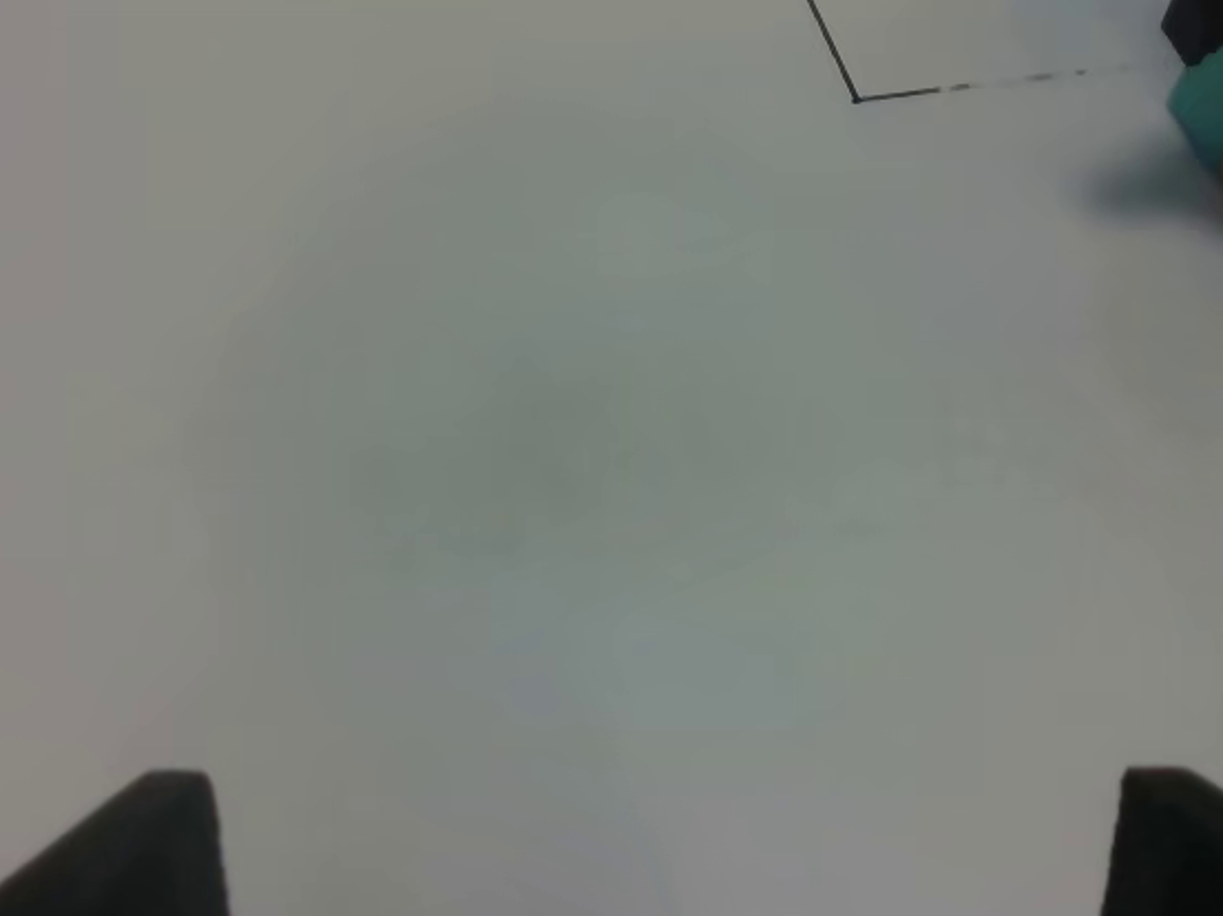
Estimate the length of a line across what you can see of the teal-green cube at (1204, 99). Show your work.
Real span ≈ 3.9 cm
Opposite edges: (1200, 159), (1208, 57)
Apparent span = √((1208 - 1200)² + (159 - 57)²) = 102 px
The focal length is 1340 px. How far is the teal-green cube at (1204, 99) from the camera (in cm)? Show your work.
Depth = focal length · real span / apparent span = 1340 · 3.9 / 102 = 51.2 cm
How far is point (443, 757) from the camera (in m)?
0.367
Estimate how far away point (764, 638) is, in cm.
39.6
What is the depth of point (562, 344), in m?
0.457
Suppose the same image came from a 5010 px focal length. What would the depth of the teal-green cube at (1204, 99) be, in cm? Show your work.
Depth = focal length · real span / apparent span = 5010 · 3.9 / 102 = 191.6 cm
